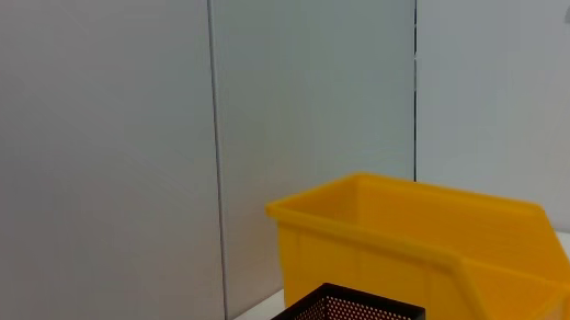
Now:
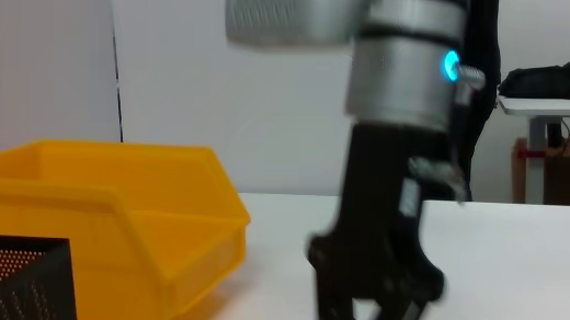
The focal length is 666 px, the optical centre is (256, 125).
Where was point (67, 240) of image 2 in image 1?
[424, 310]
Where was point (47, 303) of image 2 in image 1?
out of view
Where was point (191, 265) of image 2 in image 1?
out of view
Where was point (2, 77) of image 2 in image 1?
[323, 108]
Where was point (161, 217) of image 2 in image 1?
[479, 266]
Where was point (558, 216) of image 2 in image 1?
out of view
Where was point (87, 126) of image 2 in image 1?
[386, 150]
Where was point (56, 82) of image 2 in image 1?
[364, 110]
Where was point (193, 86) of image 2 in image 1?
[496, 114]
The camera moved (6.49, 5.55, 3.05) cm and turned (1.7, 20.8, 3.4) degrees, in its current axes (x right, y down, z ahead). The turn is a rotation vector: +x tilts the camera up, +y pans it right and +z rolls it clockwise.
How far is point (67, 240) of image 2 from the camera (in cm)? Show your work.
In image 1: (424, 310)
Lens distortion: small
Without the rotation = (424, 310) rotated by (-1.7, -20.8, -3.4) degrees = (190, 323)
Parallax in x = 190 − 67 = 123 px
Pixels from centre = 190 − 256 = -66 px
Depth = (focal length × move right − pixels from centre × move ahead) / parallax = (666 × 6.49 − (-66) × 3.05) / 123 = (4322.34 − (-201.3)) / 123 = 4523.64 / 123 = 36.8 cm
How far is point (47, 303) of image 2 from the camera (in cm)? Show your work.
In image 1: out of view, so can't triangulate
Estimated depth ≈ 35.5 cm
